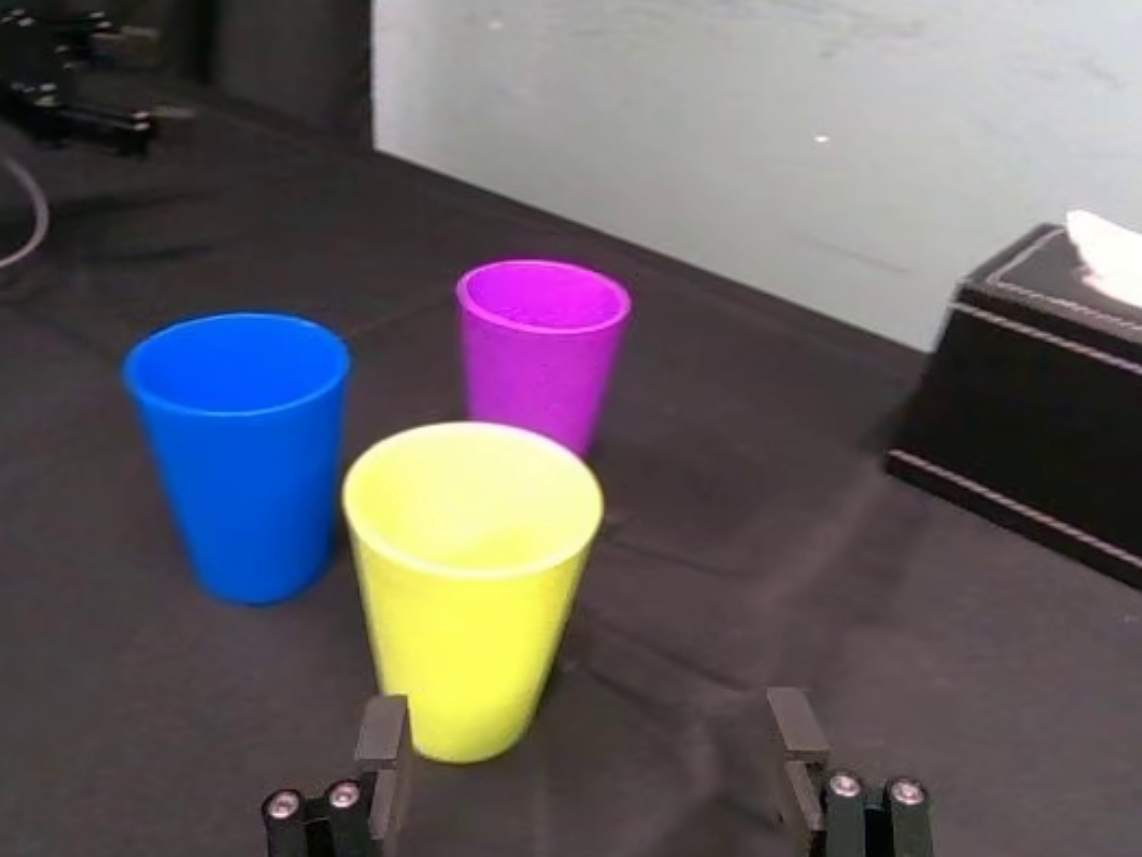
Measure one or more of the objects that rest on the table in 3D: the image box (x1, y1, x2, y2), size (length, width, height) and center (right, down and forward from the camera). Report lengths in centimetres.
- yellow cup: [344, 423, 604, 763]; [6.2, 6.2, 8.3]; [-2.9, 5.0, 23.6] cm

